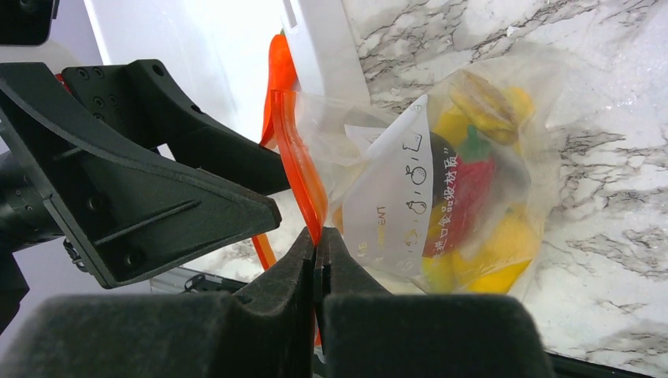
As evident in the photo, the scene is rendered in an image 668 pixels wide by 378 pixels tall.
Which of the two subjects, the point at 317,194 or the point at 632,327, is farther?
the point at 632,327

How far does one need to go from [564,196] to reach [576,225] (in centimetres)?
2.8

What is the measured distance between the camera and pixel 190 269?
69.7cm

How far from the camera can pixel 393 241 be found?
15.6cm

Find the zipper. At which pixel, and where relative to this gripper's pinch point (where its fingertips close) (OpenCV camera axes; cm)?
[298,166], offset (-0.8, -2.8, -1.3)

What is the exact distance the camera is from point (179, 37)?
1.691 feet

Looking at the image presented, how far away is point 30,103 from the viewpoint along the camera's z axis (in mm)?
126

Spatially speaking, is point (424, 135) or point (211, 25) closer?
point (424, 135)

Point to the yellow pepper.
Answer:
(495, 251)

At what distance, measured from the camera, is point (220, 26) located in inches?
20.12

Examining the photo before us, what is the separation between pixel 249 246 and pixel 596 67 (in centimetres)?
50.2

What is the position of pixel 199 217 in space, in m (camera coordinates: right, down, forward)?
(-0.061, 0.012, 0.151)

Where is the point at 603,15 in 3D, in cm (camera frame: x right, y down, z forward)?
(21.1, -14.0, 26.8)

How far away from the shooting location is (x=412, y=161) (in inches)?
6.27

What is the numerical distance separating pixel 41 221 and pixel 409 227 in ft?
0.62

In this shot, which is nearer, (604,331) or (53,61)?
(53,61)

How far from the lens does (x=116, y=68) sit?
7.54 inches

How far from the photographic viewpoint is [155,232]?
15.5 cm

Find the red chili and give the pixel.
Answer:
[473,185]

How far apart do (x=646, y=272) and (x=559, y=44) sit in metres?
0.20

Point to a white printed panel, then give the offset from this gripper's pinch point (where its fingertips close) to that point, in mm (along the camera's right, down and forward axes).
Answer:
(393, 197), offset (32, -16, 4)
